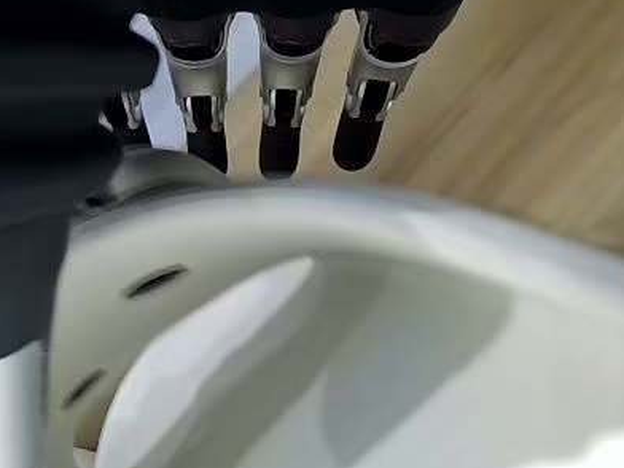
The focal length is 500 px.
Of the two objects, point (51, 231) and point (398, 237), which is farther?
point (398, 237)

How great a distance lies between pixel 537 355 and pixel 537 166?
115 mm

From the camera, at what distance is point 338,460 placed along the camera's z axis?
5.43 inches

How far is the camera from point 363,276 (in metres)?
0.160

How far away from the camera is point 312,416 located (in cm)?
14.9

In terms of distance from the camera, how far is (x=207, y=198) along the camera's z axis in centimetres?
9.5

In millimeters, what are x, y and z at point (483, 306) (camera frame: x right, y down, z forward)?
(45, 19, 138)

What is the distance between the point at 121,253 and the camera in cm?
9.8

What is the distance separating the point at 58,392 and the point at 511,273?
10.9 cm

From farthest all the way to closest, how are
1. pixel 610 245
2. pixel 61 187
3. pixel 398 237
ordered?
pixel 610 245
pixel 398 237
pixel 61 187

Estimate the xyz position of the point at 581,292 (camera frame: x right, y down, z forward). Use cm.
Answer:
(5.2, 1.2, 10.5)

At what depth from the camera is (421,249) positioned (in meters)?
0.101

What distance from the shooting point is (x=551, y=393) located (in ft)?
0.402

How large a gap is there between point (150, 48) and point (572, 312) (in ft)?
0.345

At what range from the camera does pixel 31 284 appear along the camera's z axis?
57mm

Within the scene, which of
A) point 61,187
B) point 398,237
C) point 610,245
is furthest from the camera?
point 610,245

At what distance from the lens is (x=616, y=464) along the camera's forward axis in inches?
4.33

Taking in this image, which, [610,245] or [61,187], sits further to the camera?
[610,245]

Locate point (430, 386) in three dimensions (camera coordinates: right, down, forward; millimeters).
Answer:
(32, 41, 139)

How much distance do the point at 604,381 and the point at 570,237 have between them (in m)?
0.084

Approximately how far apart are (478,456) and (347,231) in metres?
0.067

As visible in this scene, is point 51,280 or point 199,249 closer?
point 51,280

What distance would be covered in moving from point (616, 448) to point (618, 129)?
0.463 ft
